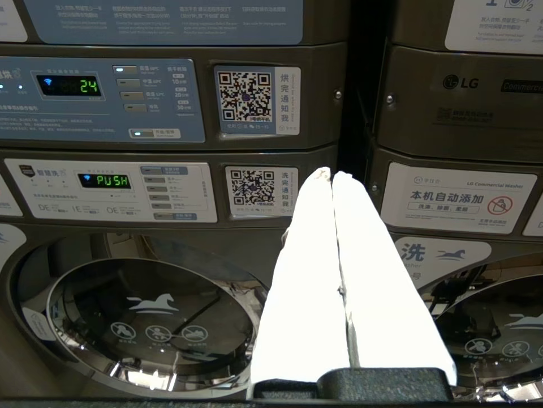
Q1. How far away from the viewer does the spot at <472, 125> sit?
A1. About 42.9 centimetres.

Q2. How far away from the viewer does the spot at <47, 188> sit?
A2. About 54.9 centimetres.

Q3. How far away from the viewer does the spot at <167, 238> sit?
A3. About 59.1 centimetres.

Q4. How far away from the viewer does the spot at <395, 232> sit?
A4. About 55.0 centimetres.

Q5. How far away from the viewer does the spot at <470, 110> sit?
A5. About 41.8 centimetres.

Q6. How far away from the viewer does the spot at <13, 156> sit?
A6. About 52.2 centimetres.

